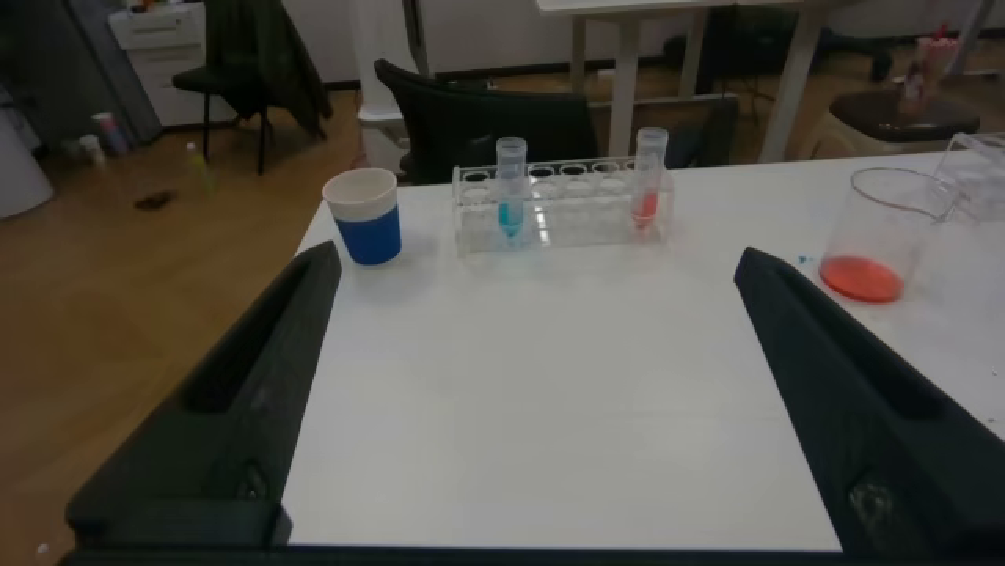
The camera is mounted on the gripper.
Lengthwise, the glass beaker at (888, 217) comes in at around 123 millimetres.
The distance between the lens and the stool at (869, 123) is 1344 millimetres.
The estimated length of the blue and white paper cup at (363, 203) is 102 millimetres.
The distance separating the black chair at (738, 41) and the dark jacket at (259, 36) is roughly 2545 millimetres.
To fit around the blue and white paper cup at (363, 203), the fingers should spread 64 millimetres.
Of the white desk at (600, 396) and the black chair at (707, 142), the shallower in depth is the white desk.
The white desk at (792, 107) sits 1780 millimetres from the camera.
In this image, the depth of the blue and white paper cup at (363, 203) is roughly 499 millimetres.
